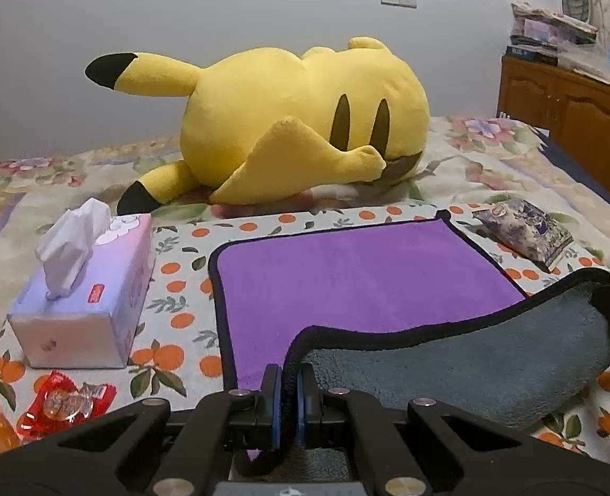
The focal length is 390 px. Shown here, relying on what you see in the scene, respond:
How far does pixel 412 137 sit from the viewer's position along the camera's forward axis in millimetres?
572

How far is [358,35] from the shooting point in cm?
149.0

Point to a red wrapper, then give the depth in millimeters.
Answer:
[65, 402], 214 millimeters

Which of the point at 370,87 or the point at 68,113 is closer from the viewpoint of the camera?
the point at 370,87

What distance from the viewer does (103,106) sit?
138.5cm

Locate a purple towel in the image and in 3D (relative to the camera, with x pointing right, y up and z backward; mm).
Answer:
(357, 280), at (50, -31, -368)

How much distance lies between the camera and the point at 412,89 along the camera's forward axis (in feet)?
1.82

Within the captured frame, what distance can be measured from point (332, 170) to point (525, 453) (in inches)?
18.41

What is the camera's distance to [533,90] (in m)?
1.49

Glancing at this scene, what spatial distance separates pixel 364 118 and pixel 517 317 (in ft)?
1.30

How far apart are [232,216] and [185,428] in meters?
0.46

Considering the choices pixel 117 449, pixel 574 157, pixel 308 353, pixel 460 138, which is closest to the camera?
pixel 117 449

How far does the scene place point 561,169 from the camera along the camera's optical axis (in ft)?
2.63

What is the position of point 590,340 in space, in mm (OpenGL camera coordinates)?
(202, -59, -217)

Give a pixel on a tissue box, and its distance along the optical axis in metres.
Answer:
[88, 302], 0.244 metres

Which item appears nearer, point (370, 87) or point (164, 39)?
point (370, 87)

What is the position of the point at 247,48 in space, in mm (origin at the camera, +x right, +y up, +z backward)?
(-225, 807, -1424)

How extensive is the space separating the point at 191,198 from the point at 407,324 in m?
0.40

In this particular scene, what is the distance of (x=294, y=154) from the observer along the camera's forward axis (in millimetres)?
470

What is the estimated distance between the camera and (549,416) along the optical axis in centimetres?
22.9

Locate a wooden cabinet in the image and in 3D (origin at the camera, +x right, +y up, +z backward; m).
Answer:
(605, 138), at (1.150, 0.449, -1.136)

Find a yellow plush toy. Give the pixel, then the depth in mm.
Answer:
(289,122), 441 mm
